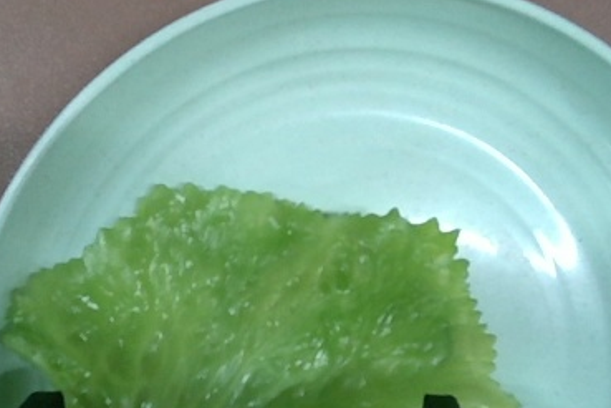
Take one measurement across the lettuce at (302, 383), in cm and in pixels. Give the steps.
Actual size ~ 10.9 cm
Edges: (53, 383), (495, 383)
Size in pixels = 495 - 53 = 442 px
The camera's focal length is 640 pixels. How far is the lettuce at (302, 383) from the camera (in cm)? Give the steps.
Depth = focal length * actual size / size in pixels = 640 * 10.9 / 442 = 15.8 cm
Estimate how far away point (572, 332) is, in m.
0.176
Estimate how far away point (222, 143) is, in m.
0.170
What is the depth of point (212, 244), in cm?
16.4
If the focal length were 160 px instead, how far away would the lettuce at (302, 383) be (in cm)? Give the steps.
Depth = focal length * actual size / size in pixels = 160 * 10.9 / 442 = 3.9 cm
